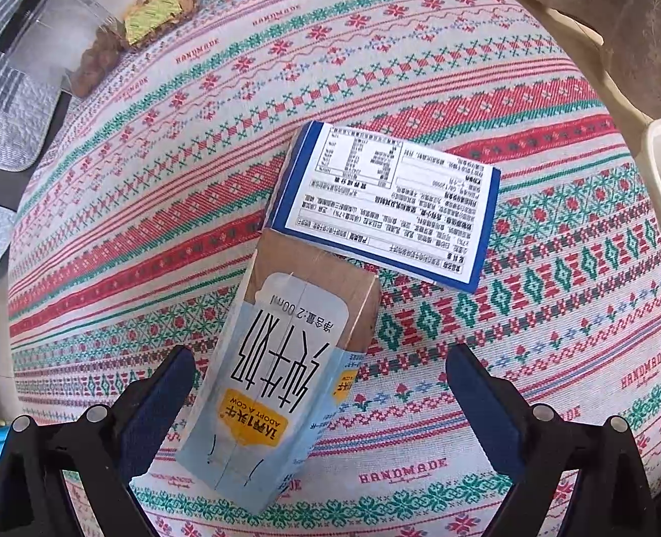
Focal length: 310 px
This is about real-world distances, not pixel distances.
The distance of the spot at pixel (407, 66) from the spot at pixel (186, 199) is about 6.1 inches.
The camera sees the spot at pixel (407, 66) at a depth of 5.9 inches.
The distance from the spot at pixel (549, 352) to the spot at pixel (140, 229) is 9.7 inches.
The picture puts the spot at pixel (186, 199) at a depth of 6.8 inches.
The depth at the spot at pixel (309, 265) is 4.4 inches.
